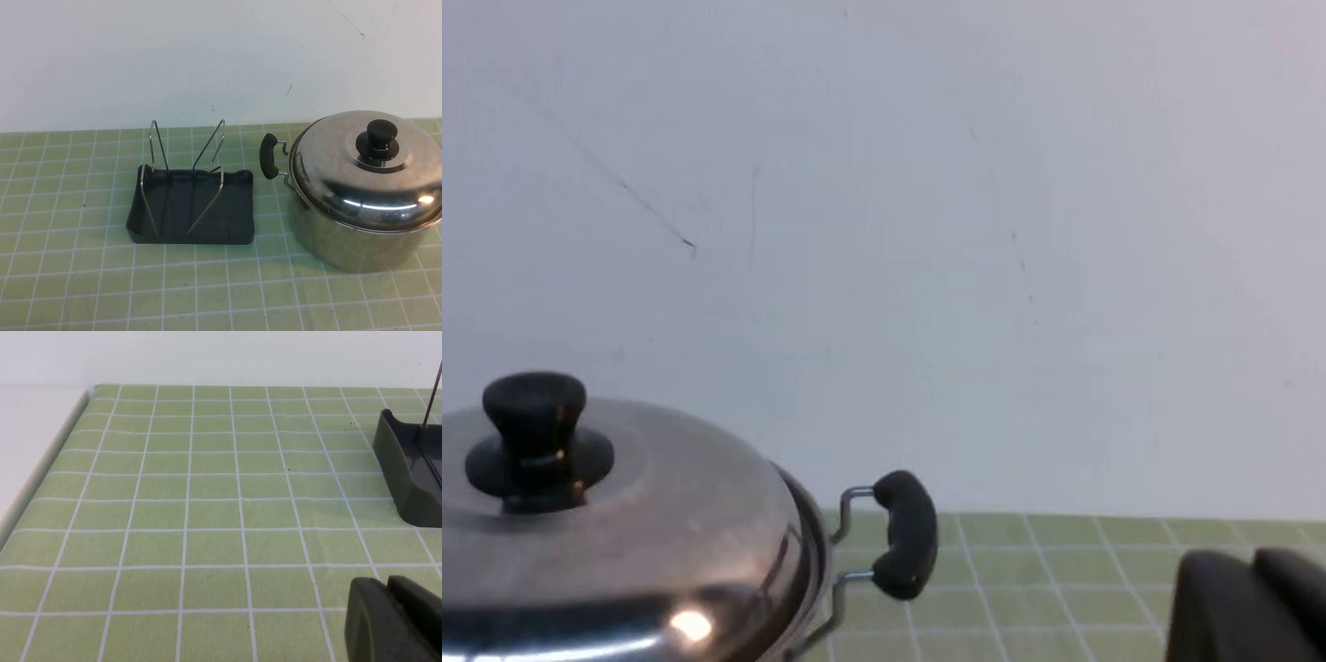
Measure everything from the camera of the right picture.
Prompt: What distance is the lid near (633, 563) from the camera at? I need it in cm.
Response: 33.8 cm or so.

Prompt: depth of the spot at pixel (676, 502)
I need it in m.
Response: Looks like 0.372 m.

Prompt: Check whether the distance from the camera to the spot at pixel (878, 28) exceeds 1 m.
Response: no

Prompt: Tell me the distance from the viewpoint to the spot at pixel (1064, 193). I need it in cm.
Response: It's roughly 57.4 cm from the lens.

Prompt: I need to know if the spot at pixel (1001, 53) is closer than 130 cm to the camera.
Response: yes

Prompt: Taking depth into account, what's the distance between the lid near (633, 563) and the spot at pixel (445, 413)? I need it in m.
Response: It's about 0.316 m.

